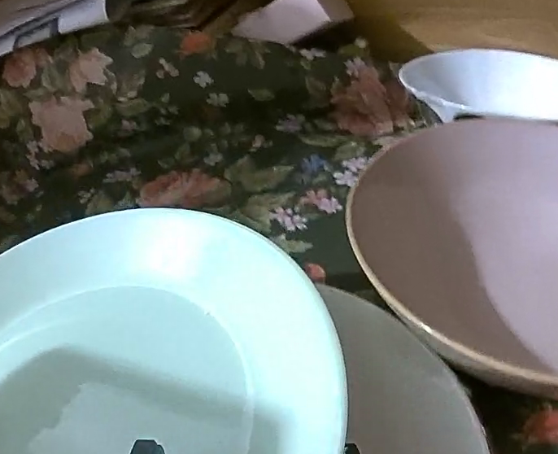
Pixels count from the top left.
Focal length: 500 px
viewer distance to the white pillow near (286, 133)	No white pillow visible
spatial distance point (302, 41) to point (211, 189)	13 cm
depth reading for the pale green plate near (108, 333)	16 cm
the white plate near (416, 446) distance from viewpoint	14 cm
